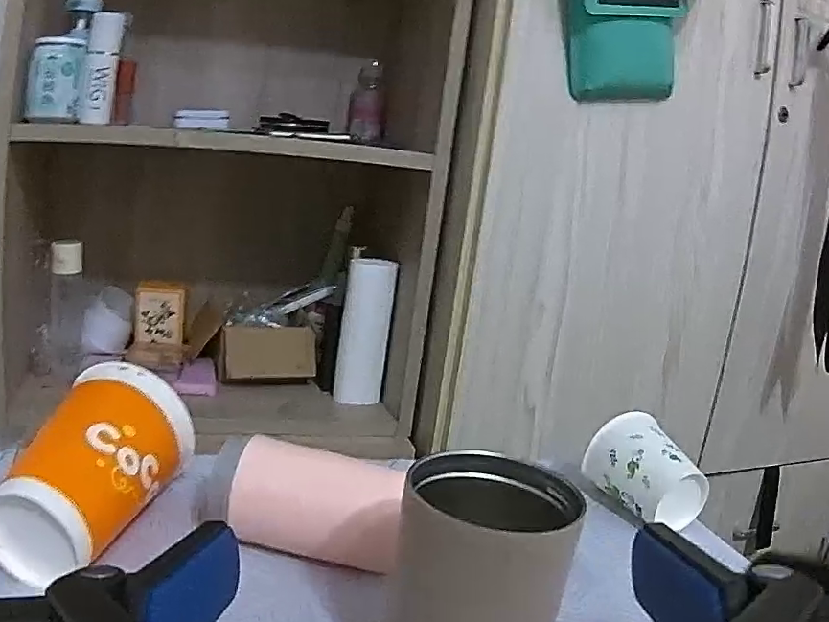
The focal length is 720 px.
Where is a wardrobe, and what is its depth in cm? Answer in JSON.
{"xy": [629, 256], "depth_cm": 80.3}
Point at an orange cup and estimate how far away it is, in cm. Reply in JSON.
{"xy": [118, 437], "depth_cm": 36.5}
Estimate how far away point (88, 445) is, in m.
0.346
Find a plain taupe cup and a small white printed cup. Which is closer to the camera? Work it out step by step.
Plain taupe cup: pixel (506, 563), depth ≈ 26.1 cm
Small white printed cup: pixel (634, 463), depth ≈ 50.1 cm
Depths: 26.1 < 50.1
Answer: plain taupe cup
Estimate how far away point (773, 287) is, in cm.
89.8
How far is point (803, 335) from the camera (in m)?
0.949
